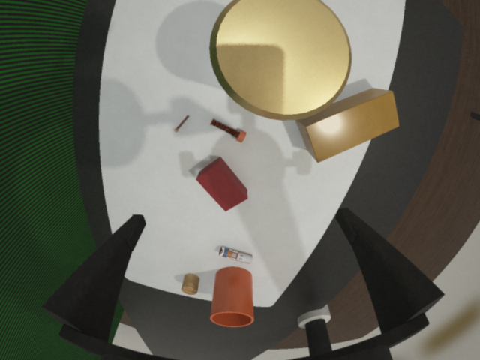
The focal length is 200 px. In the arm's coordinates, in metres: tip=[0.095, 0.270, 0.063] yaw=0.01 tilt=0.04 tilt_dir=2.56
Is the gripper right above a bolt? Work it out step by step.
Bolt: at (230, 130)
Where the gripper would land: (242, 143)
Offset right in the picture ~ -0.012 m
Offset up in the picture ~ 0.016 m
Picture right, in the arm's axes = (cos(yaw), sin(yaw)) = (cos(0.01), sin(0.01)) = (1.000, 0.010)
Picture up, in the arm's axes = (-sin(yaw), cos(yaw)) = (-0.010, 1.000)
Move = offset right * picture right + offset up * picture up = -0.012 * (1.000, 0.010) + 0.016 * (-0.010, 1.000) = (-0.012, 0.016) m
Target = tip + move = (0.095, 0.270) + (-0.012, 0.016) = (0.083, 0.286) m
Distance to move = sqrt((-0.012)**2 + 0.016**2) = 0.02000 m
Lined up (within 0.02 m)? 0.02000 >= 0.02, so no
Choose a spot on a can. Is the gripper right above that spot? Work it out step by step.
Can: at (280, 56)
Where the gripper would land: (242, 143)
Offset right in the picture ~ 0.021 m
Offset up in the picture ~ 0.078 m
Picture right, in the arm's axes = (cos(yaw), sin(yaw)) = (cos(0.01), sin(0.01)) = (1.000, 0.010)
Picture up, in the arm's axes = (-sin(yaw), cos(yaw)) = (-0.010, 1.000)
Move = offset right * picture right + offset up * picture up = 0.021 * (1.000, 0.010) + 0.078 * (-0.010, 1.000) = (0.020, 0.078) m
Target = tip + move = (0.095, 0.270) + (0.020, 0.078) = (0.115, 0.348) m
Distance to move = sqrt(0.020**2 + 0.078**2) = 0.081 m
Lined up (within 0.02 m)? 0.081 >= 0.02, so no
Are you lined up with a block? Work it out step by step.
Block: at (222, 184)
Where the gripper would land: (242, 143)
Offset right in the picture ~ -0.022 m
Offset up in the picture ~ -0.040 m
Picture right, in the arm's axes = (cos(yaw), sin(yaw)) = (cos(0.01), sin(0.01)) = (1.000, 0.010)
Picture up, in the arm's axes = (-sin(yaw), cos(yaw)) = (-0.010, 1.000)
Move = offset right * picture right + offset up * picture up = -0.022 * (1.000, 0.010) + (-0.040) * (-0.010, 1.000) = (-0.022, -0.040) m
Target = tip + move = (0.095, 0.270) + (-0.022, -0.040) = (0.073, 0.230) m
Distance to move = sqrt((-0.022)**2 + (-0.040)**2) = 0.046 m
Lined up (within 0.02 m)? 0.046 >= 0.02, so no
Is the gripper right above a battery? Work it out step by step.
Battery: at (235, 255)
Where the gripper would land: (242, 143)
Offset right in the picture ~ -0.013 m
Offset up in the picture ~ -0.165 m
Picture right, in the arm's axes = (cos(yaw), sin(yaw)) = (cos(0.01), sin(0.01)) = (1.000, 0.010)
Picture up, in the arm's axes = (-sin(yaw), cos(yaw)) = (-0.010, 1.000)
Move = offset right * picture right + offset up * picture up = -0.013 * (1.000, 0.010) + (-0.165) * (-0.010, 1.000) = (-0.011, -0.165) m
Target = tip + move = (0.095, 0.270) + (-0.011, -0.165) = (0.084, 0.105) m
Distance to move = sqrt((-0.011)**2 + (-0.165)**2) = 0.165 m
Lined up (within 0.02 m)? 0.165 >= 0.02, so no
